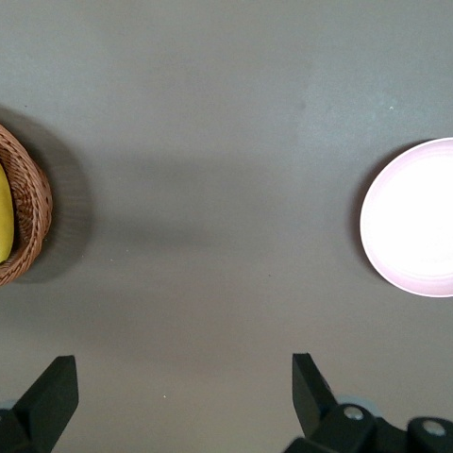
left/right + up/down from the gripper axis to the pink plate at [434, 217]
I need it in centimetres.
Move 29.5 centimetres right and 3.9 centimetres up.
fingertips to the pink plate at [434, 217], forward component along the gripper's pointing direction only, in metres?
The pink plate at [434, 217]: 0.292 metres.
